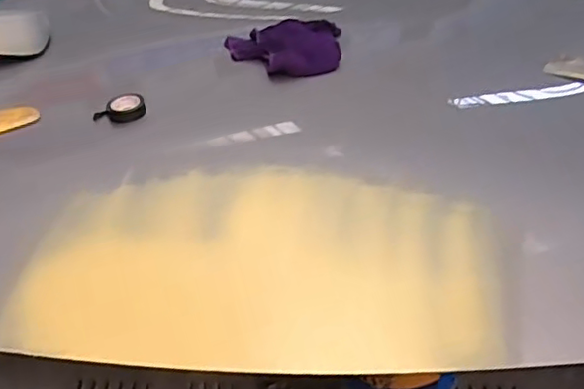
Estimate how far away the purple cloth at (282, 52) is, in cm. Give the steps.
Edge pixels: (224, 46), (340, 46)
Physical size ~ 19.4 cm
Apparent size = 340 - 224 = 116 px
Focal length ~ 620 px
Distance = focal length * physical size / apparent size = 620 * 19.4 / 116 = 103.7 cm
